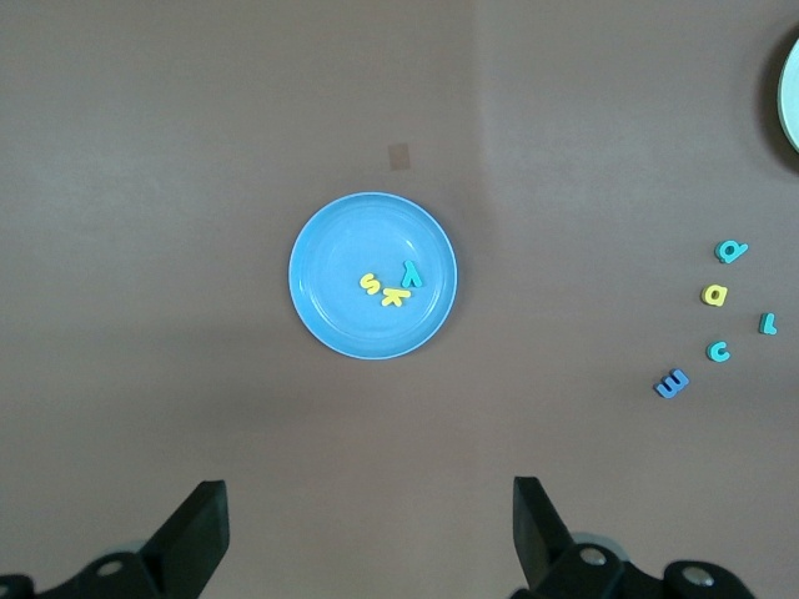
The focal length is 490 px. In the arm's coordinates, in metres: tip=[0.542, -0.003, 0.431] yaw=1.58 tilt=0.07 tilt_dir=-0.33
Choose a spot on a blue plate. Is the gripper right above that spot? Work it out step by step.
Blue plate: pixel (370, 231)
Going straight down, the gripper lands at: (402, 302)
Offset right in the picture ≈ -0.037 m
Offset up in the picture ≈ 0.086 m
Picture right, in the arm's axes = (cos(yaw), sin(yaw)) = (cos(1.58), sin(1.58)) = (-0.009, 1.000)
Picture up, in the arm's axes = (-sin(yaw), cos(yaw)) = (-1.000, -0.009)
Move = offset right * picture right + offset up * picture up = -0.037 * (-0.009, 1.000) + 0.086 * (-1.000, -0.009) = (-0.086, -0.038) m
New position = tip + move = (0.542, -0.003) + (-0.086, -0.038) = (0.456, -0.041) m
Length of the move = sqrt((-0.086)^2 + (-0.038)^2) = 0.094 m
Lined up (within 0.02 m)? 0.094 >= 0.02, so no
